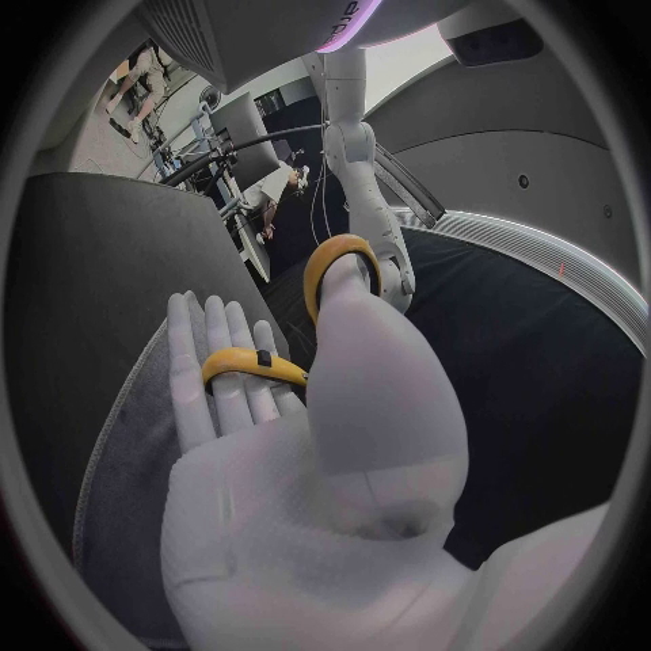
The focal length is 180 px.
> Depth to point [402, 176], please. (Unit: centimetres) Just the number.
55.9
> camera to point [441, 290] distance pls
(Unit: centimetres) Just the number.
109.8
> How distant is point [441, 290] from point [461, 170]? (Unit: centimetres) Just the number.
76.3
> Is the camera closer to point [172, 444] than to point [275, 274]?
yes
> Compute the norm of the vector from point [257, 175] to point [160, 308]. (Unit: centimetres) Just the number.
127.0
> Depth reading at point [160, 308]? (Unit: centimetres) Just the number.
16.5
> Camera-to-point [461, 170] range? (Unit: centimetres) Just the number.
91.4
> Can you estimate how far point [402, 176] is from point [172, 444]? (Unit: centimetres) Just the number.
81.2
